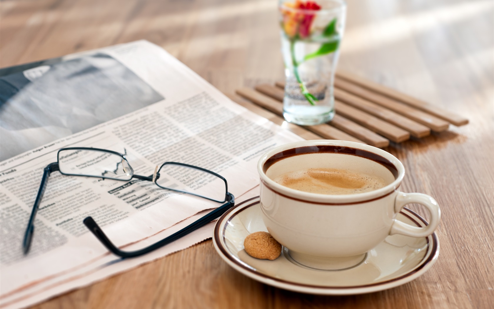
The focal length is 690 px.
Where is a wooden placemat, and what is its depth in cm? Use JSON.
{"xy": [364, 112], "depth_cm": 73.0}
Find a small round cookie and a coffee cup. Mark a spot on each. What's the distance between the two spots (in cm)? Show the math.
Small round cookie: pixel (262, 245), depth ≈ 45.5 cm
Coffee cup: pixel (336, 200), depth ≈ 41.9 cm
Gap in the image plane ≈ 5.4 cm
Depth gap = 45.5 − 41.9 = 3.6 cm
Total distance = √(gap in the image plane² + depth gap²) = √(5.4² + 3.6²) = 6.5 cm
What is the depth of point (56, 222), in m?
0.502
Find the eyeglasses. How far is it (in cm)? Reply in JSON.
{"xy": [126, 173], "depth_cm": 56.7}
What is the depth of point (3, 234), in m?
0.486
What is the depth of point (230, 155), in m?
0.613
